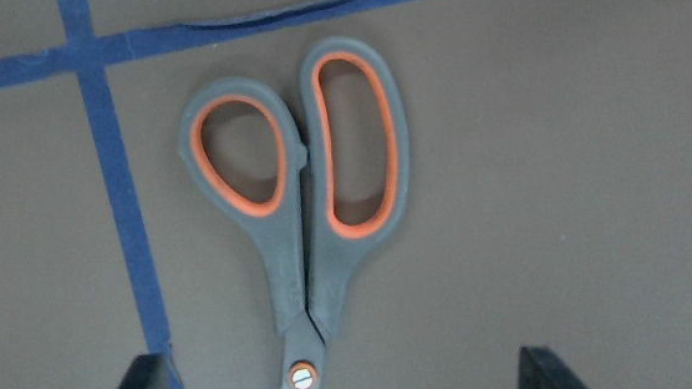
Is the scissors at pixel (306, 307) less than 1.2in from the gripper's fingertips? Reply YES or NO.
NO
